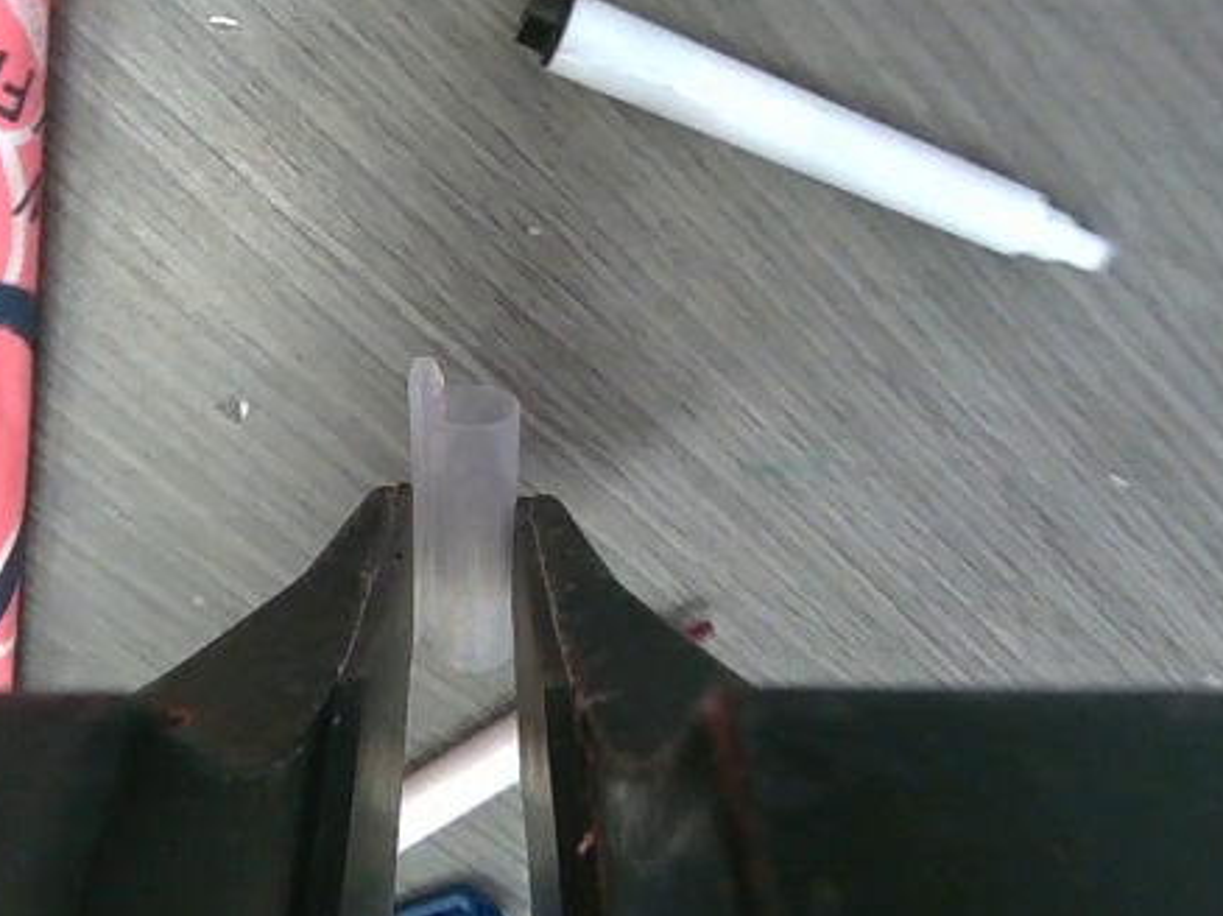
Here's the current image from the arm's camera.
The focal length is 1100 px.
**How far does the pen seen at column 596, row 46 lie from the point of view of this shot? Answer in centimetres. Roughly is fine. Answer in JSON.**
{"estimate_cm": 13}

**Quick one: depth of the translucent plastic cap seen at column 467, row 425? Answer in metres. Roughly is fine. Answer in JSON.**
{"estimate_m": 0.13}

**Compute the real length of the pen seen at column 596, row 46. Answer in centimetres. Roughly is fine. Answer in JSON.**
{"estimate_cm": 8}

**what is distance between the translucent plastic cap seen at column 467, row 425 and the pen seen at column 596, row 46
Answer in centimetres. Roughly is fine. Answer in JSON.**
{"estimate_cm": 5}

